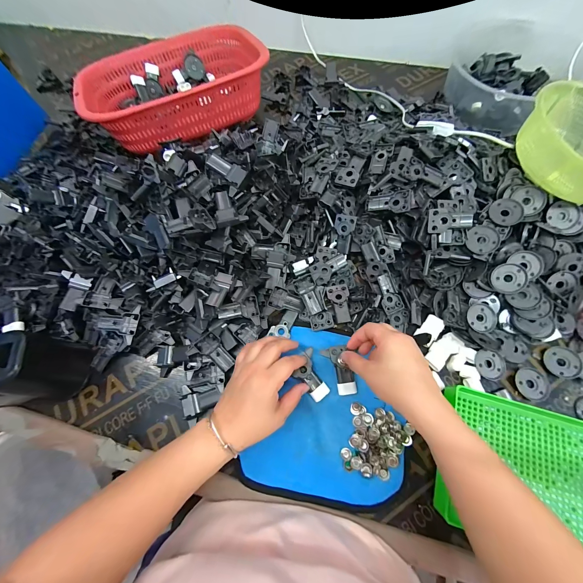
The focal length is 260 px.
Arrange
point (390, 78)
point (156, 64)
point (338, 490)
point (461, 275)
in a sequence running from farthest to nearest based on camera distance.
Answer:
1. point (390, 78)
2. point (156, 64)
3. point (461, 275)
4. point (338, 490)

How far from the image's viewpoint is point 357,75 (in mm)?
608

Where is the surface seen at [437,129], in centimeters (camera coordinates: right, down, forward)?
(23.3, -26.0, 41.3)

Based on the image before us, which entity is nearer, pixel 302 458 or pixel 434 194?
pixel 302 458

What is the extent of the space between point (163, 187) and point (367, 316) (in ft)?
1.120

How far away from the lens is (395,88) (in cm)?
57.8

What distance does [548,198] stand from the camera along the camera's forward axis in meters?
0.379

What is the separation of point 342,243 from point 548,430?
14.25 inches

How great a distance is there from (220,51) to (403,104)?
0.396 meters

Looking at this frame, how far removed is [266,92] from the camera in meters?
0.574

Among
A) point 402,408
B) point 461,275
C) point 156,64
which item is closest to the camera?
point 402,408

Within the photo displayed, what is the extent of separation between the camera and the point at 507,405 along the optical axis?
337mm

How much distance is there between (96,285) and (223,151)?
0.290 meters

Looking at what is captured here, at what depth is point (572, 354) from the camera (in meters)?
0.361

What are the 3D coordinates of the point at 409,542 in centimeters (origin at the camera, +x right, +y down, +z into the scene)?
(13.7, 29.2, 30.0)

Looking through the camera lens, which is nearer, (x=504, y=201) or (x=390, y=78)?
(x=504, y=201)

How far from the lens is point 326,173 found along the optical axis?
389 mm

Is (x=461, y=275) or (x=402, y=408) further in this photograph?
(x=461, y=275)

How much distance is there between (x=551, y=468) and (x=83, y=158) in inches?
34.64

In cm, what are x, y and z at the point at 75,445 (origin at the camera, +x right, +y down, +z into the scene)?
(-28.2, 20.1, 33.7)

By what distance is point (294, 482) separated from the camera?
323mm

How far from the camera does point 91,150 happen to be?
0.519 metres

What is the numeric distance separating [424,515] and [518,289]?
12.72 inches
